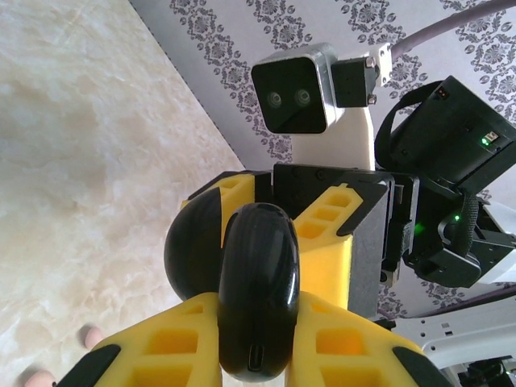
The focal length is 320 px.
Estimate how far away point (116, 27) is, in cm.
51.4
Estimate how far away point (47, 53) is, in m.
0.366
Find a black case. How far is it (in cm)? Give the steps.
Location: (258, 258)
Endpoints: (219, 288), (298, 295)
Apparent span = √((298 - 219)² + (295 - 288)²) = 79 px
Real span ≈ 1.9 cm
Depth = focal length × real span / apparent span = 320 × 1.9 / 79 = 7.7 cm
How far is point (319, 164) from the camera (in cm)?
18.7
